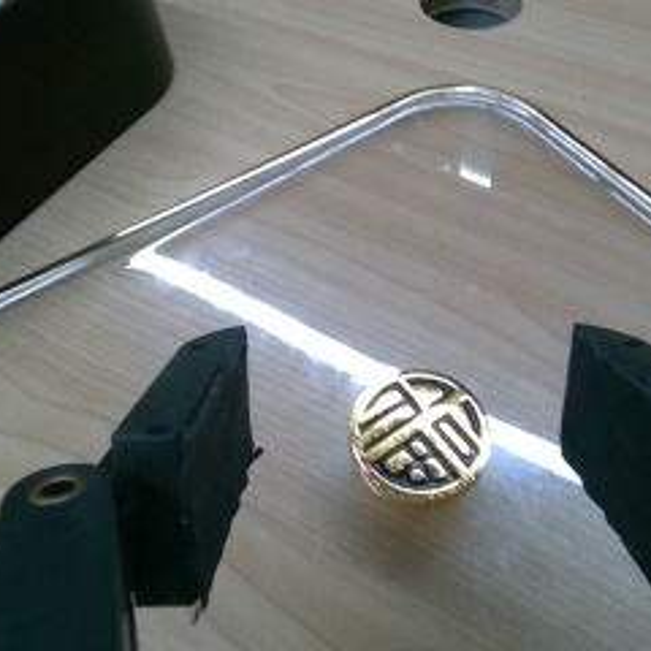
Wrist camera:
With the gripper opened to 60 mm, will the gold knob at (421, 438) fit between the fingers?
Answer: Yes.
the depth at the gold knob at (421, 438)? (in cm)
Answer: 15
